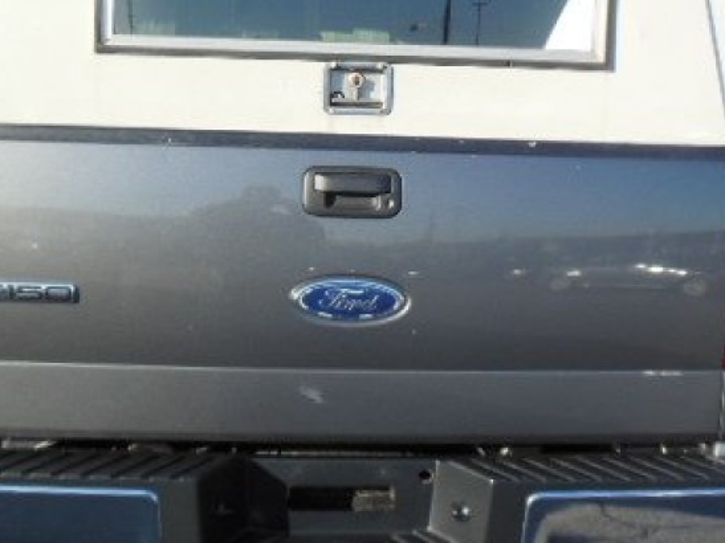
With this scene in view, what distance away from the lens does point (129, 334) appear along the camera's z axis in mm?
2391

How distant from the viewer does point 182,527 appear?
2.35 m

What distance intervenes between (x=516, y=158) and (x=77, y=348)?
1164 millimetres

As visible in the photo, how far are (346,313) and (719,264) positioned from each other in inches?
36.9

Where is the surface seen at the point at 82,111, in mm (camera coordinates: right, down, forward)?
(-678, -387, 2347)

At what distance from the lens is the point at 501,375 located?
2.51 metres

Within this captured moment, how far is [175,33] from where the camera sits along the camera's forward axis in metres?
2.60

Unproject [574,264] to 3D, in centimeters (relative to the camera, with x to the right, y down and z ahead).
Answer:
(52, -2, 243)

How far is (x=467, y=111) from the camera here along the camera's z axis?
8.07 ft

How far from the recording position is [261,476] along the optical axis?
2513 mm

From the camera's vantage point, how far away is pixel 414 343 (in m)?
2.46

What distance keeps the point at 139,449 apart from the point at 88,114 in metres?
0.85

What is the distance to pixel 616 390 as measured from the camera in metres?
2.55

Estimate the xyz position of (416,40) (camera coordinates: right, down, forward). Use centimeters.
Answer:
(15, -63, 265)

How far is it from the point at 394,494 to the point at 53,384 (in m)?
0.89

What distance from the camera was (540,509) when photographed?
7.98 ft

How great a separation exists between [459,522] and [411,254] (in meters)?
0.67

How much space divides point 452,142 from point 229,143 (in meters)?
0.55
